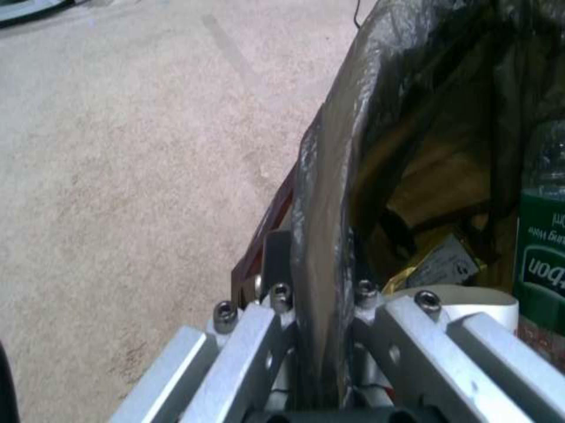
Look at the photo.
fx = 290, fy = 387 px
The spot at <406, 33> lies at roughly 0.123 m from the camera.
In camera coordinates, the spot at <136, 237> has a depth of 0.479 m.
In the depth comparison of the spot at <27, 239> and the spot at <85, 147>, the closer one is the spot at <27, 239>.
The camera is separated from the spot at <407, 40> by 0.123 m.
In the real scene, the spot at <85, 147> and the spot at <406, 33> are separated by 0.676 m, point to point.
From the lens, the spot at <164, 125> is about 0.650 m away.
